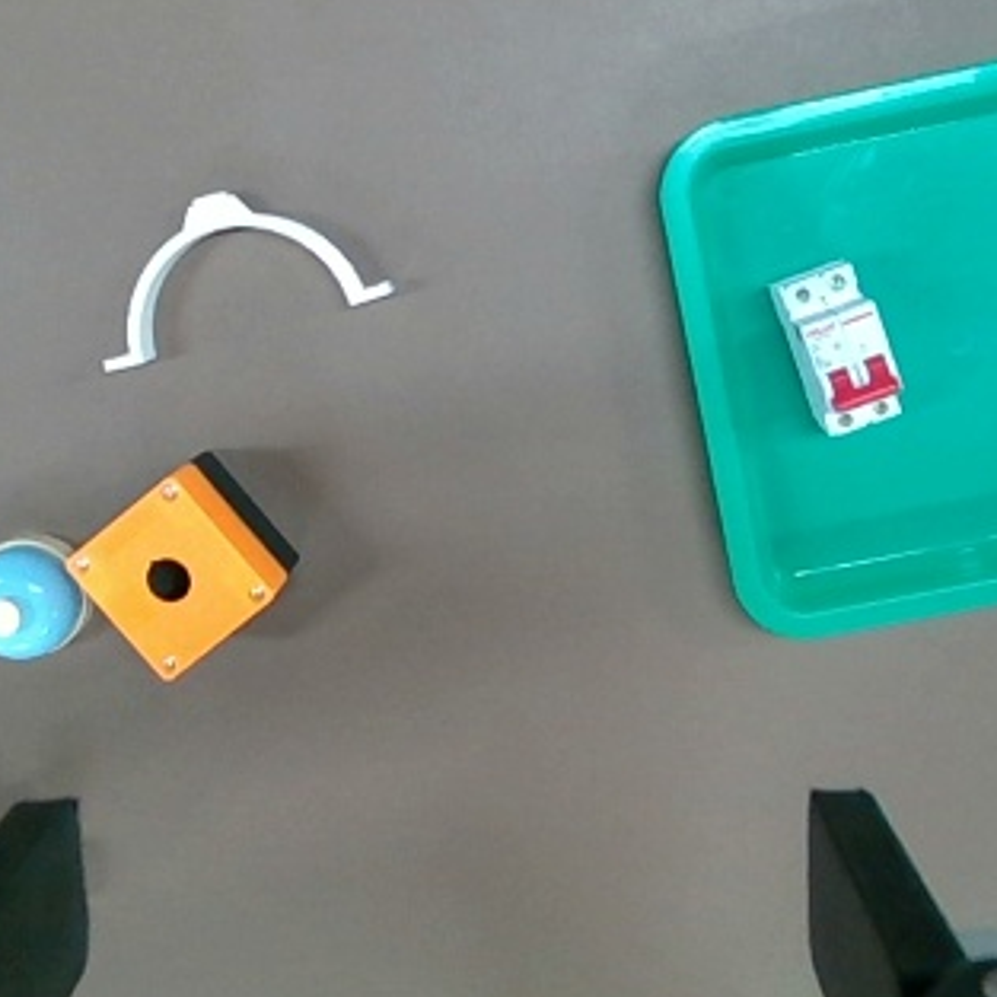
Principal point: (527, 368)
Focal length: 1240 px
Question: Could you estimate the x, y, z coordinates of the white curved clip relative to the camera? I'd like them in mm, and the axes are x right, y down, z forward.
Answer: (-154, -78, 614)

